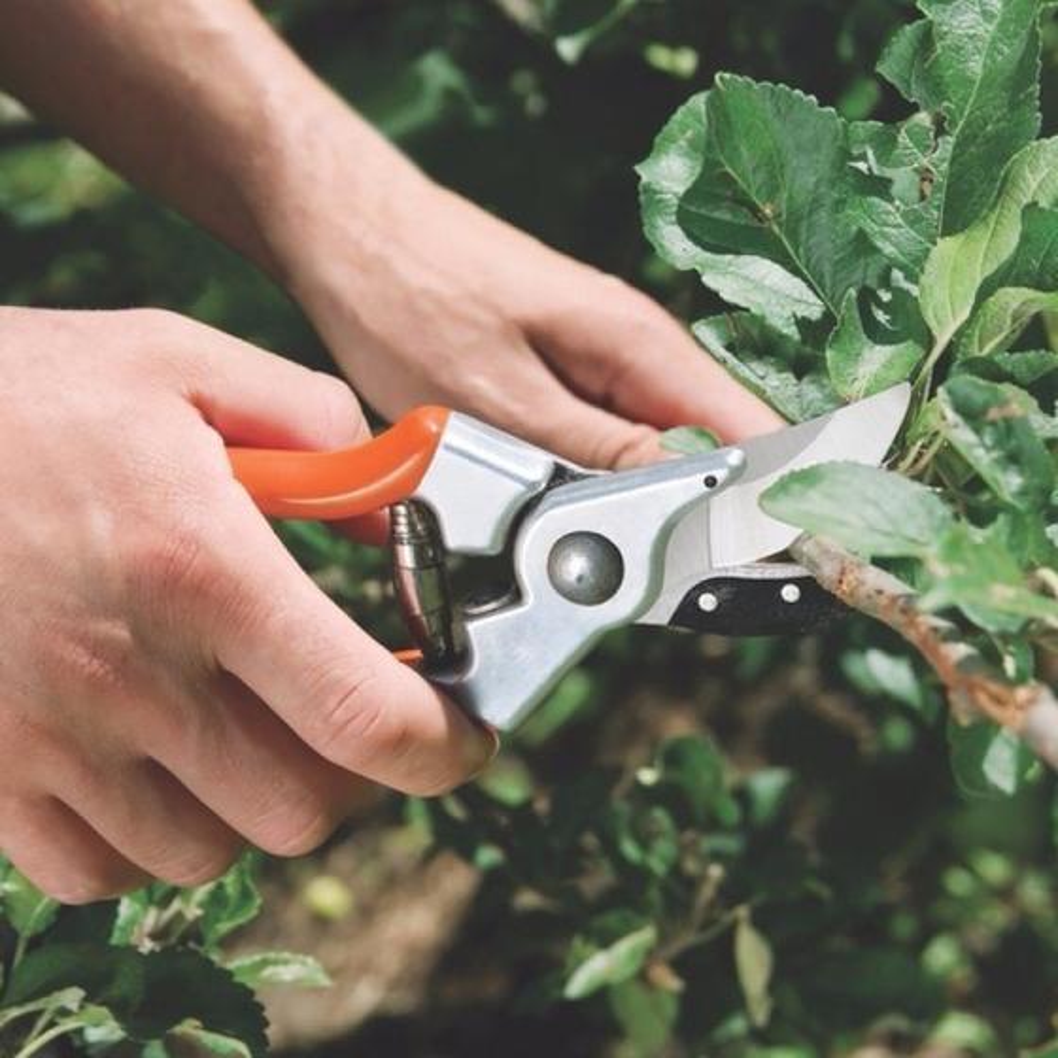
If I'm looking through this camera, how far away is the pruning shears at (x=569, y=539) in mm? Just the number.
695
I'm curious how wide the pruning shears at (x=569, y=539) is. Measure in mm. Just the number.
53
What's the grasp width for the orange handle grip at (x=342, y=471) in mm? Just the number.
16
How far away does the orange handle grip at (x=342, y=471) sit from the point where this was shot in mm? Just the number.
695
